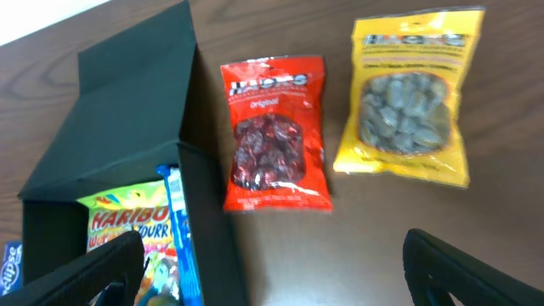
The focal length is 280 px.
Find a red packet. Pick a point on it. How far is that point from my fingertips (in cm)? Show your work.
Where the fingertips would meet: at (268, 252), depth ≈ 9.5 cm
Red packet: at (273, 84), depth ≈ 29.8 cm
Forward = object depth − fingertip depth = 29.8 − 9.5 = 20.3 cm
Right of the fingertips ≈ 0.4 cm
Down from the fingertips ≈ -10.7 cm
Straight-line distance = √(forward² + right² + down²) = √(20.3² + 0.4² + (-10.7)²) = 23.0 cm
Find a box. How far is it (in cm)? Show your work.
Pixel: (117, 136)
Edges: (21, 192), (206, 154)
Size in pixels = √((206 − 21)² + (192 − 154)²) = 189 px
True size ≈ 20.4 cm
Distance from the camera = focal length × true size ÷ size in pixels = 280 × 20.4 ÷ 189 = 30.2 cm
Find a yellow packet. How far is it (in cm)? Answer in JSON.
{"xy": [414, 46], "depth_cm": 26.2}
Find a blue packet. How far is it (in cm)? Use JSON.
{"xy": [189, 283], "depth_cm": 25.6}
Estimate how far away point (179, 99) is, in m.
0.291
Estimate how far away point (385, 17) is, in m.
0.305
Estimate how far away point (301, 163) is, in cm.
26.7
